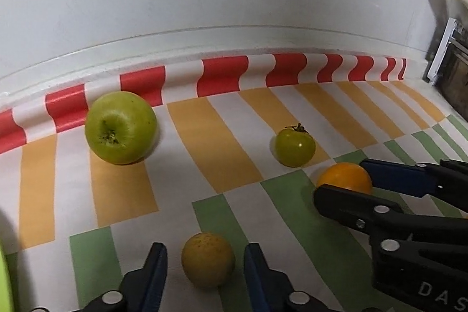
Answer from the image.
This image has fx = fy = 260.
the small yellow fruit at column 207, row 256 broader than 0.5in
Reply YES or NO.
YES
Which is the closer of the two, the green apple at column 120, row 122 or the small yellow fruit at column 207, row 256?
the small yellow fruit
